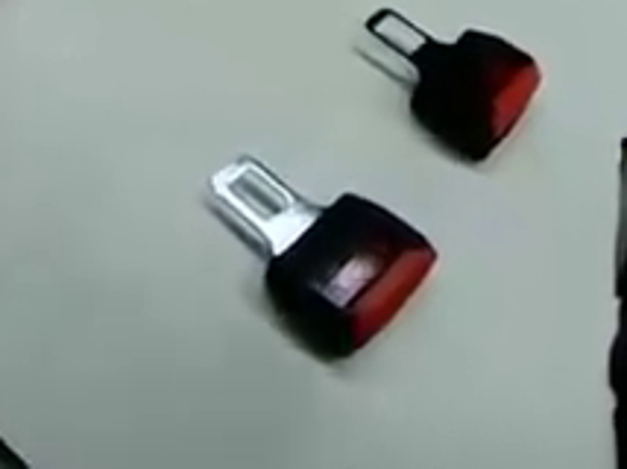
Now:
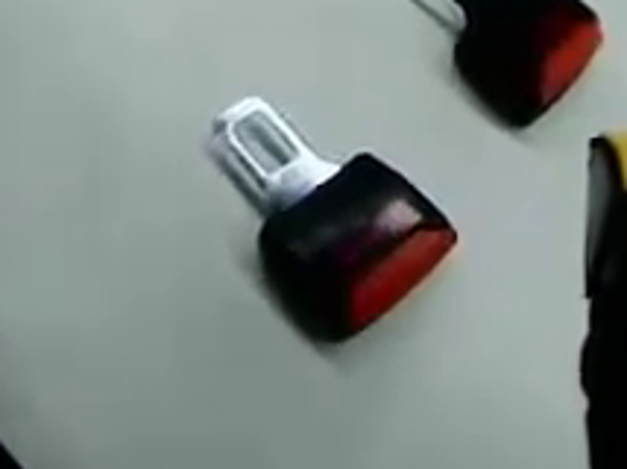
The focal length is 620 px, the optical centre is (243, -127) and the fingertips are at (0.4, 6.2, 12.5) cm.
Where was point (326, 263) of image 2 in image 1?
[329, 289]
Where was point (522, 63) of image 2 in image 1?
[474, 105]
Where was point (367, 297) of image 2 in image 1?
[367, 316]
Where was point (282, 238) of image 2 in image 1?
[287, 273]
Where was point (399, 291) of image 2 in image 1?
[392, 309]
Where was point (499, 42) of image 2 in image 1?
[450, 90]
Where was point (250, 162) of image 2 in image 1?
[246, 213]
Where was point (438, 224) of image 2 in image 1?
[420, 246]
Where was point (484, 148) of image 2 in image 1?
[448, 181]
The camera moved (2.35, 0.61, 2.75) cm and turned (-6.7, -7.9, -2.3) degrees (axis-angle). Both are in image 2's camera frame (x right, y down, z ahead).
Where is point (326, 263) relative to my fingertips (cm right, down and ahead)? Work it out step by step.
Same point in image 1: (329, 289)
Lens distortion: large, but it has little effect on this depth
Corrected for the turn = (329, 289) rotated by (6.7, 7.9, 2.3) degrees = (395, 205)
Parallax in x = 395 - 326 = 69 px
Pixels from centre = 395 - 243 = 152 px
Depth = (focal length * move right - pixels from centre * move ahead) / parallax = (620 * 2.35 - 152 * 2.75) / 69 = (1457 - 418) / 69 = 1039 / 69 = 15.1 cm
Right of the camera ~ 2.4 cm
Down from the camera ~ 11.2 cm
Offset = (right, down, depth) - fingertips = (2.4, 11.2, 15.1) - (0.4, 6.2, 12.5) = (2.0, 5.0, 2.6) cm
Between the fingers? no
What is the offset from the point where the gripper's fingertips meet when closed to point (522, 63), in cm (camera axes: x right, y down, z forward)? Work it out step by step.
Same point in image 1: (474, 105)
Lens distortion: too large to triangulate
Depth by eye ~ 20.2 cm
Right of the camera ~ 10.2 cm
Down from the camera ~ 6.9 cm
Offset = (right, down, depth) - fingertips = (10.2, 6.9, 20.2) - (0.4, 6.2, 12.5) = (9.8, 0.7, 7.7) cm
Between the fingers? no
